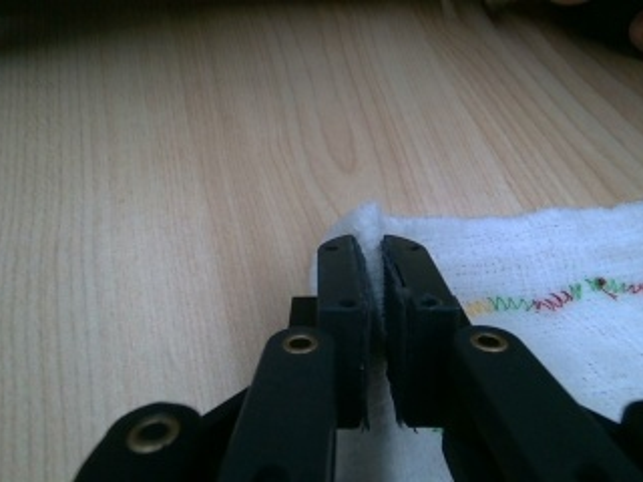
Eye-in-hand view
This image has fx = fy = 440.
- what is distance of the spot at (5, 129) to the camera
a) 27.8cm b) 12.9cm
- b
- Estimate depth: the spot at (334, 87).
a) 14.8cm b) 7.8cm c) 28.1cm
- a
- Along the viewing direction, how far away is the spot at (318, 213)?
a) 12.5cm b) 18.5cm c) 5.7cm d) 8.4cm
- a
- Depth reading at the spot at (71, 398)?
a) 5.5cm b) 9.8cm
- b
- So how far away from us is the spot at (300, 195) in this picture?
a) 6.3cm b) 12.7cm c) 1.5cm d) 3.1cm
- b
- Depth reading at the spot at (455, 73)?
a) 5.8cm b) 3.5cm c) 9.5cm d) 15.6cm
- d
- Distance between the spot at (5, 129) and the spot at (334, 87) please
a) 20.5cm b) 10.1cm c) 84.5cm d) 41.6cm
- b
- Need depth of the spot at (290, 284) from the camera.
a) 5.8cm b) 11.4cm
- b
